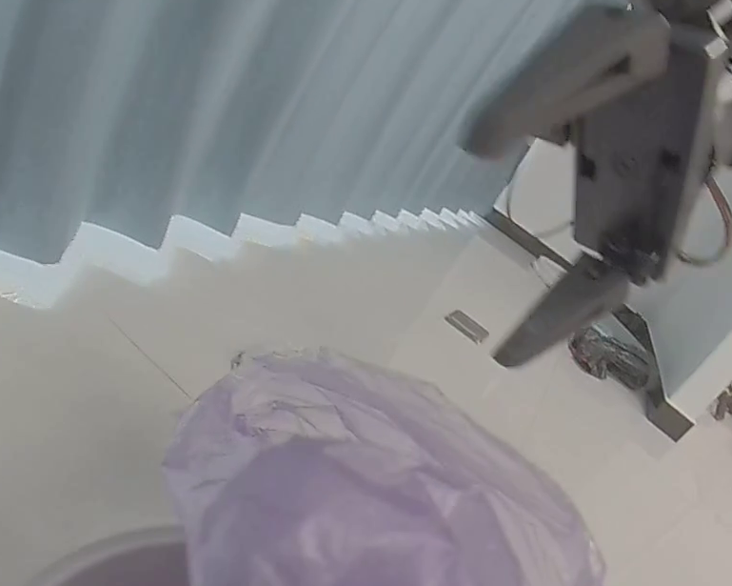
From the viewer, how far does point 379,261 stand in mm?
1347

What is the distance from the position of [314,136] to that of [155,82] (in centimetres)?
42.1

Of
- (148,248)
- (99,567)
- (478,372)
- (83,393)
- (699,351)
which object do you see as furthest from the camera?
(699,351)

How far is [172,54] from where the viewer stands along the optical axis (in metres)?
0.696

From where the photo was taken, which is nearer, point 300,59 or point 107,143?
point 107,143

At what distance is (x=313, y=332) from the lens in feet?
2.992

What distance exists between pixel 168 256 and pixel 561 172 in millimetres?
2104

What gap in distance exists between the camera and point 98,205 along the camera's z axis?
0.788 m

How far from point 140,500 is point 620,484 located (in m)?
0.973

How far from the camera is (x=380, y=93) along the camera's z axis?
1.142 metres

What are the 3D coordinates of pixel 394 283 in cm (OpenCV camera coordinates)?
(7.3, -2.5, 126.9)

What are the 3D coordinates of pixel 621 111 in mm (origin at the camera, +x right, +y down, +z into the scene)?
(91, -70, 163)

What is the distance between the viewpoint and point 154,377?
0.643 m

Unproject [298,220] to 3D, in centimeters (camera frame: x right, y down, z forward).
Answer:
(-16.9, -18.1, 124.7)

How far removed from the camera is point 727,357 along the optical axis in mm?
1244

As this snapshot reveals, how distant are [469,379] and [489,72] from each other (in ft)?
3.358

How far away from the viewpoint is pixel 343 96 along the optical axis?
105.5cm

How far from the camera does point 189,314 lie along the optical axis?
787mm

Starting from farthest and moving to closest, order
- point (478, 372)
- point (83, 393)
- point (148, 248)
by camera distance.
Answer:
point (478, 372)
point (148, 248)
point (83, 393)

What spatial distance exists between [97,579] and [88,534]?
281 millimetres

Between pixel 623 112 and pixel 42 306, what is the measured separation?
733 millimetres

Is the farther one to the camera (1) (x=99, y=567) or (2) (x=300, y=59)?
(2) (x=300, y=59)
